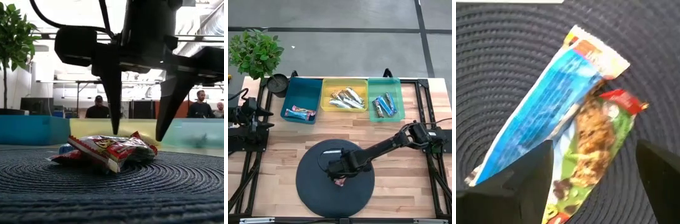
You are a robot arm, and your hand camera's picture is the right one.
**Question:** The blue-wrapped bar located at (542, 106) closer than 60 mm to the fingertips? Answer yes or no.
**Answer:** yes

